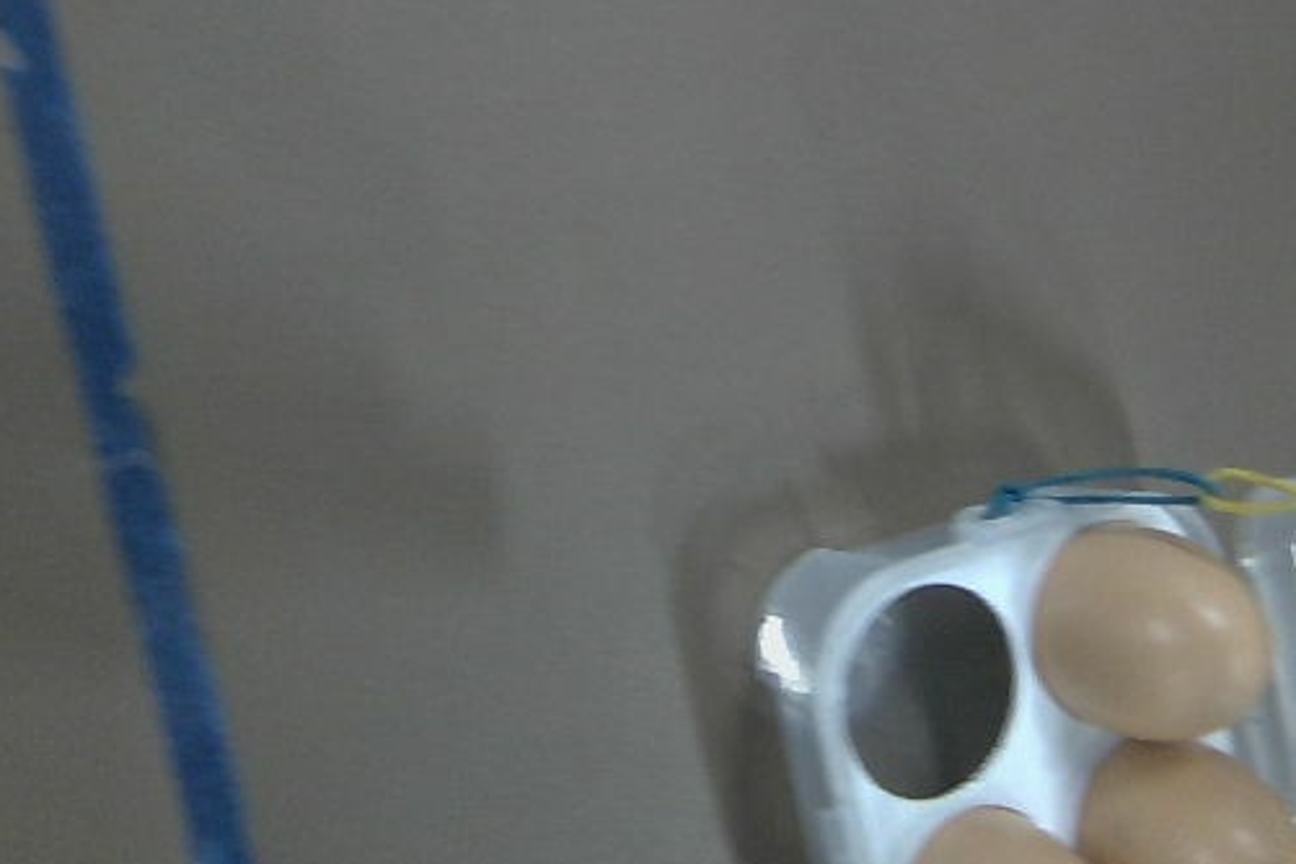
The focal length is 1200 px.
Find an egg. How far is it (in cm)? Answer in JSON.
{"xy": [1147, 637], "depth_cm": 23.8}
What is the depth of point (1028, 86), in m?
0.294
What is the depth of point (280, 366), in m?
0.221
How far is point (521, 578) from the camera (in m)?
0.238
